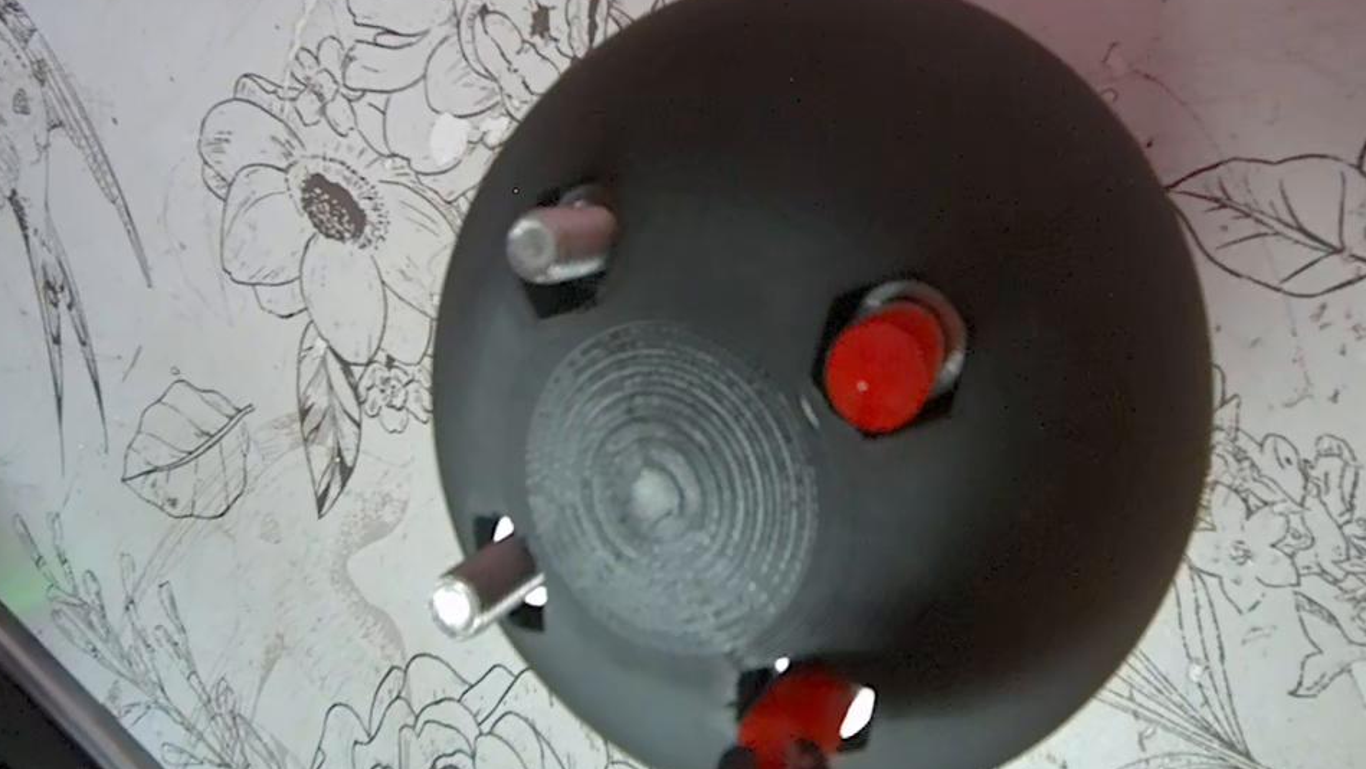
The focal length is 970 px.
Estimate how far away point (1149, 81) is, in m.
0.19
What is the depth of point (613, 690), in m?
0.12
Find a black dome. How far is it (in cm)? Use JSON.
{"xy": [979, 151], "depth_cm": 11.2}
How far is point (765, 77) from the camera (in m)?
0.12
